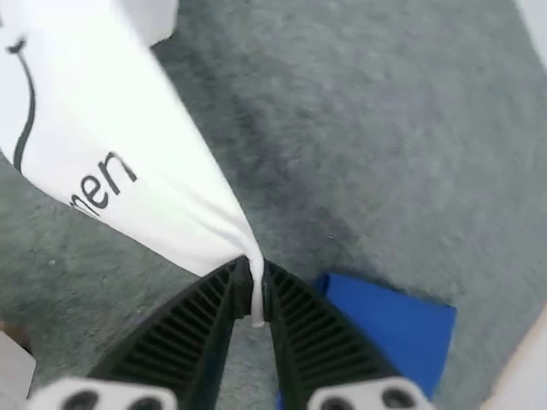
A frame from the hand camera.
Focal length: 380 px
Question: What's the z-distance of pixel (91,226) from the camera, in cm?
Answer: 25.7

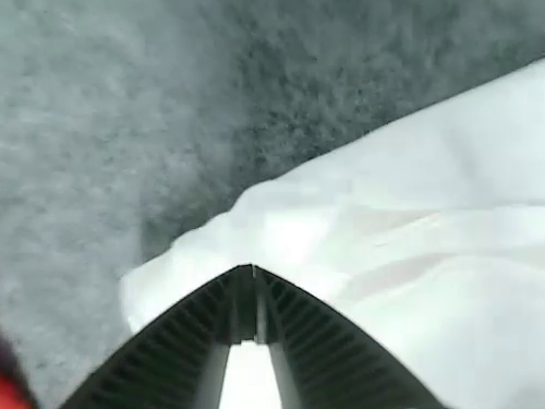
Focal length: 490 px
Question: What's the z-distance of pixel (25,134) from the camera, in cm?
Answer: 15.7

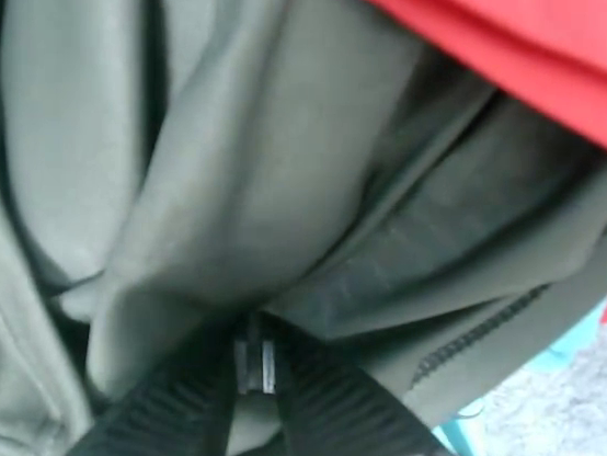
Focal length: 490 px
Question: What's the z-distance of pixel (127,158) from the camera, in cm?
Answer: 9.1

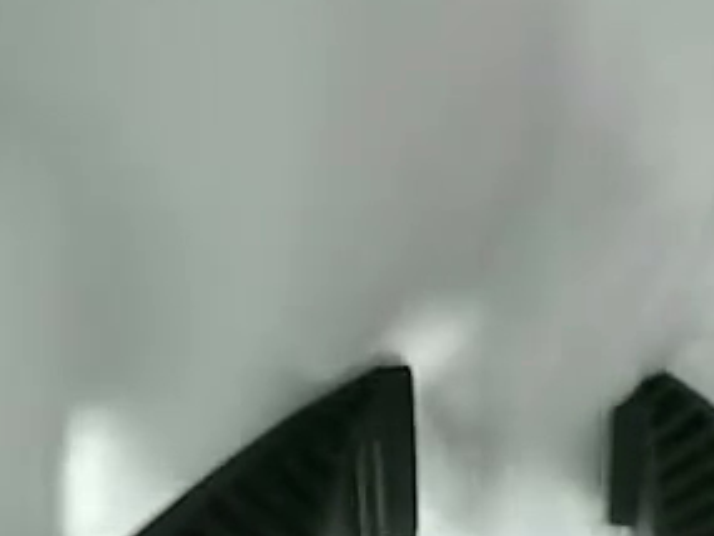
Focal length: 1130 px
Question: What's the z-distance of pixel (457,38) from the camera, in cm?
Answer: 13.3

